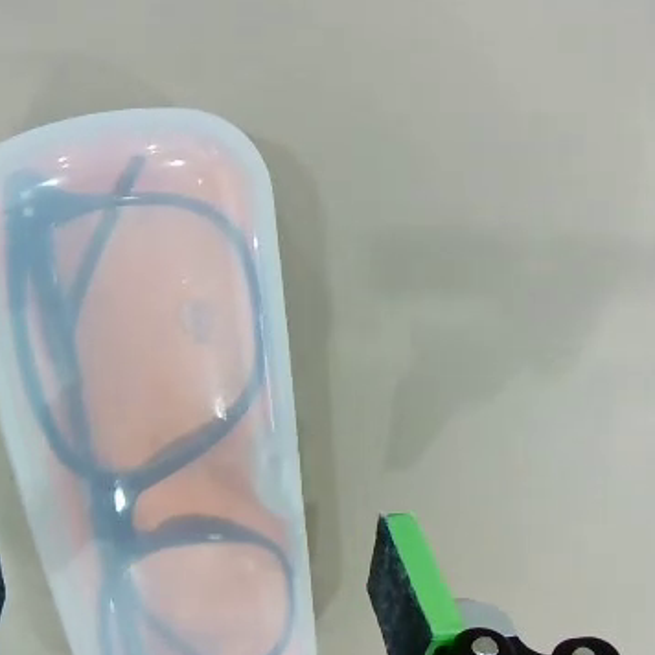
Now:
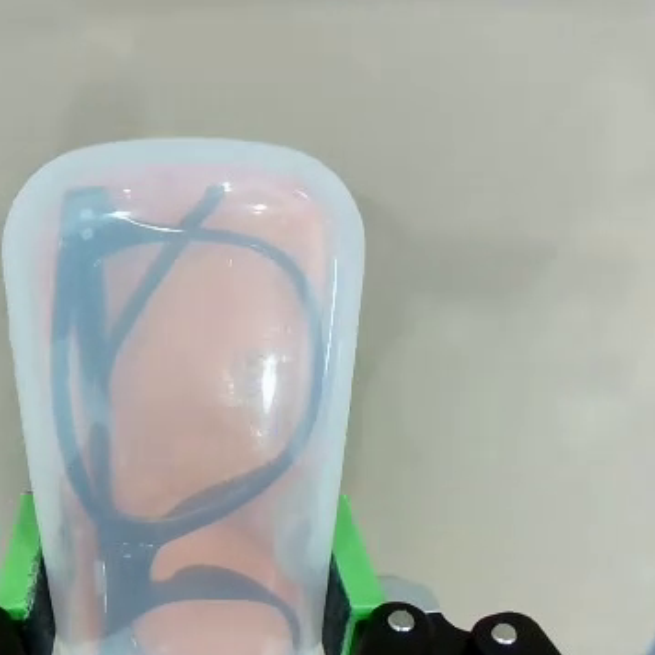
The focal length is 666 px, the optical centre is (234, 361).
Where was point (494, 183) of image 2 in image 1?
[552, 132]
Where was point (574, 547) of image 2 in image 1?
[645, 550]
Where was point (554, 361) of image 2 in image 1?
[625, 340]
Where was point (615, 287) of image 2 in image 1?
out of view
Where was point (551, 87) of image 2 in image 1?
[608, 24]
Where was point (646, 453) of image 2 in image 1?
out of view
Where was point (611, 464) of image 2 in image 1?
out of view
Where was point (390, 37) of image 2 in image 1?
out of view
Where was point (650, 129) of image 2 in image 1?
out of view
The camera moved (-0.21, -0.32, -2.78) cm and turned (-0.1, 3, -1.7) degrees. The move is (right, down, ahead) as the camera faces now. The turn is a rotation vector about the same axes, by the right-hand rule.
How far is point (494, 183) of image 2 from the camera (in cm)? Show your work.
In image 1: (552, 132)
Lens distortion: too large to triangulate
Depth by eye ~ 17.3 cm
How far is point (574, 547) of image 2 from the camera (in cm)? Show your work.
In image 1: (645, 550)
Lens distortion: too large to triangulate
Depth by eye ~ 23.0 cm
